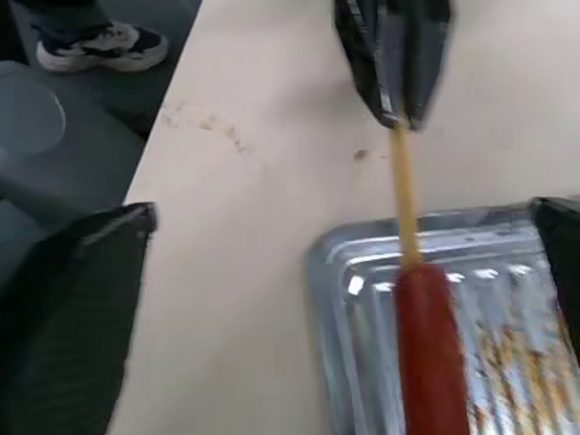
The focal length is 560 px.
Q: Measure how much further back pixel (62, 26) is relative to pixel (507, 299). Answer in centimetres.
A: 80.6
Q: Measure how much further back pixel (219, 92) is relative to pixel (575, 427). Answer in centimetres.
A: 5.4
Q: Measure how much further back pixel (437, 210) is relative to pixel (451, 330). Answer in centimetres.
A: 7.9
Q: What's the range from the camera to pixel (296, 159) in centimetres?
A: 22.4
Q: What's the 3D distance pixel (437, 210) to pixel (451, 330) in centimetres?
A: 8.7
